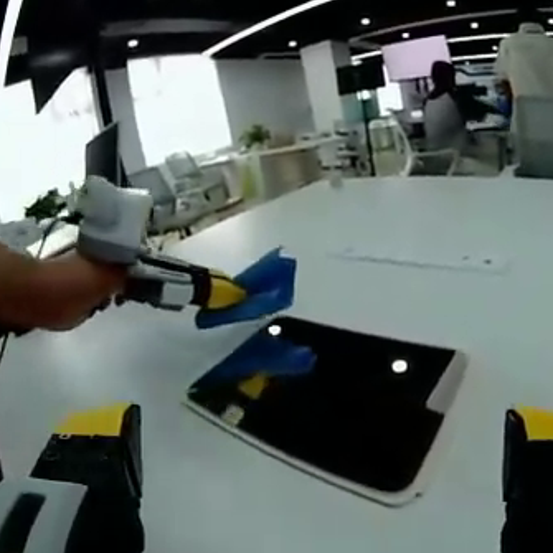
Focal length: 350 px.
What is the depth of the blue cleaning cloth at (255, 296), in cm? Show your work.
True size ~ 11.0 cm
Edge pixels: (216, 326), (296, 266)
Size in pixels = sqrt((296 - 216)**2 + (326 - 266)**2) = 100 px
Depth = focal length * true size / size in pixels = 350 * 11.0 / 100 = 38.5 cm
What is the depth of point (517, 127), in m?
1.287
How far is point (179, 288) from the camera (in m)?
0.318
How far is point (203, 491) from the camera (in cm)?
20.6
